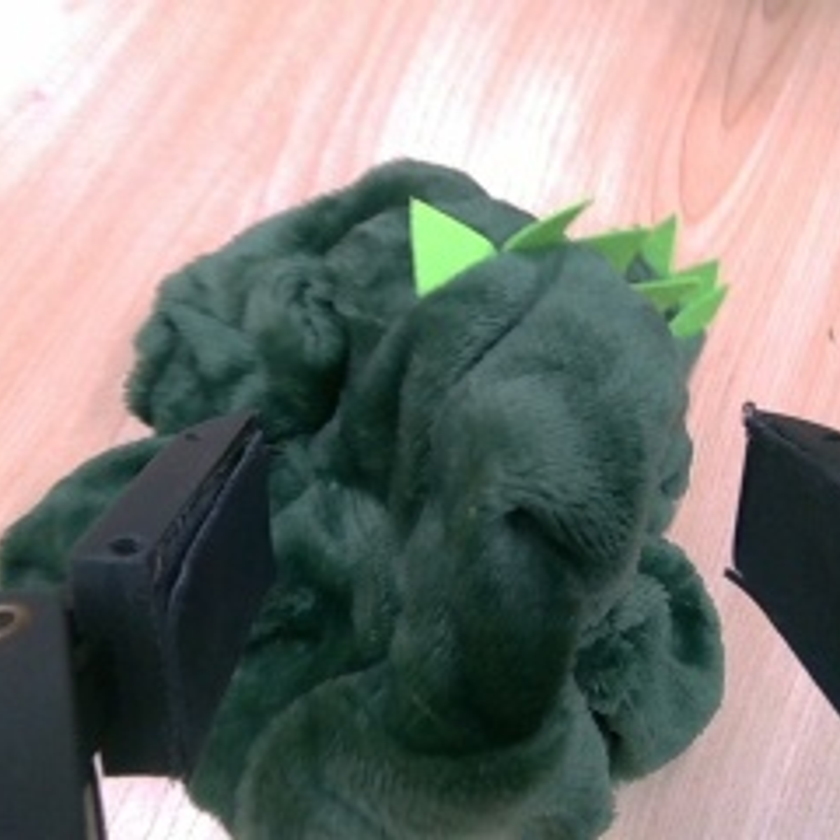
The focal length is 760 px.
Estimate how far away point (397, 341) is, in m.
0.147
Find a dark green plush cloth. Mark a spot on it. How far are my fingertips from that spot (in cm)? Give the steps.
Where the fingertips would meet: pixel (492, 463), depth ≈ 11.2 cm
Dark green plush cloth: pixel (477, 677), depth ≈ 11.4 cm
Ahead = object depth - fingertip depth = 11.4 - 11.2 = 0.2 cm
Right of the fingertips ≈ -0.2 cm
Down from the fingertips ≈ 3.2 cm
Straight-line distance = sqrt(ahead^2 + right^2 + down^2) = sqrt(0.2^2 + (-0.2)^2 + 3.2^2) = 3.2 cm
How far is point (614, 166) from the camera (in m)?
0.243
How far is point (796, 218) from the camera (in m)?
0.238
